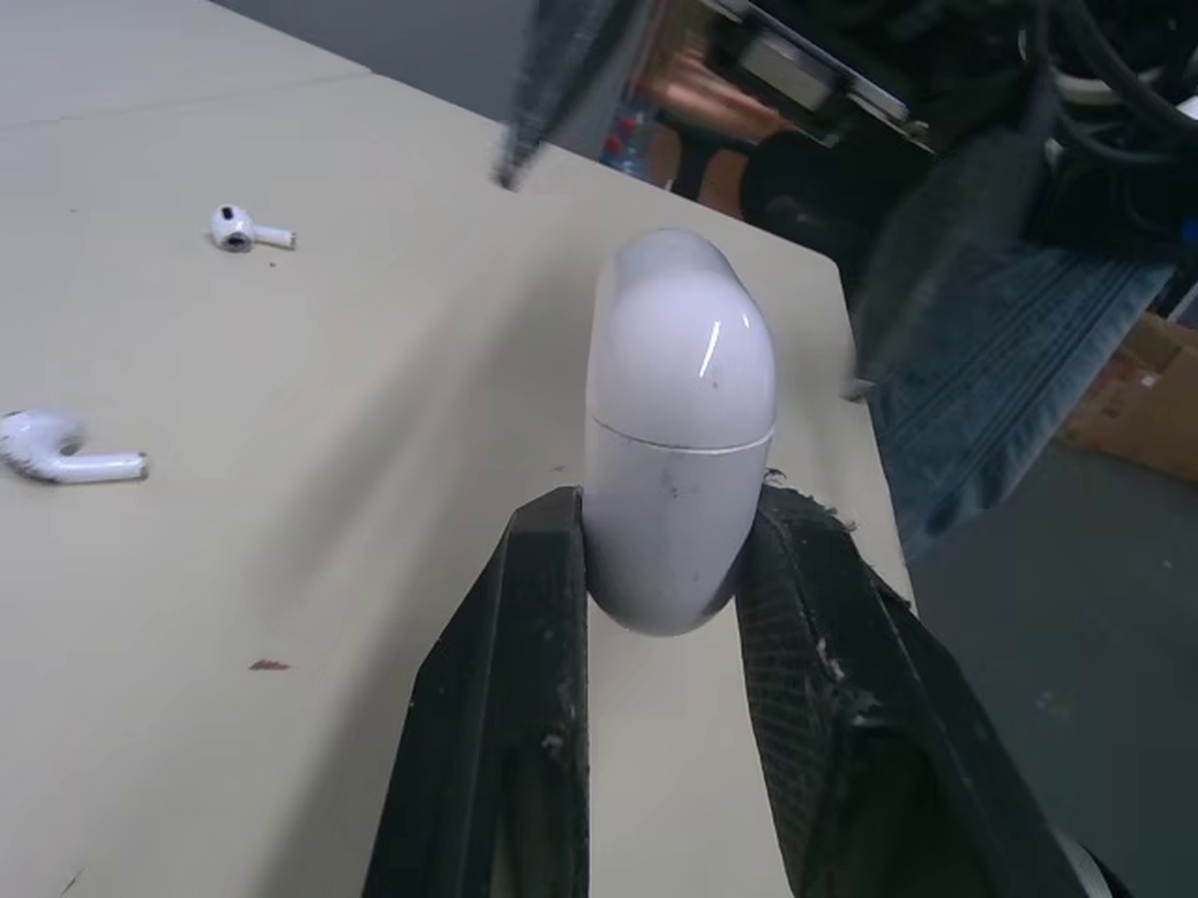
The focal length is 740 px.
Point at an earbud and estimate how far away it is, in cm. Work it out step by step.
Pixel: (234, 232)
Opposite edges: (212, 229), (281, 229)
Span in pixels = 281 − 212 = 69 px
Real span ≈ 2.7 cm
Depth = focal length × real span ÷ span in pixels = 740 × 2.7 ÷ 69 = 29.0 cm
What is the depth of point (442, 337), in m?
0.285
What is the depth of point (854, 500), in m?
0.279
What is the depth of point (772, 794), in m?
0.073
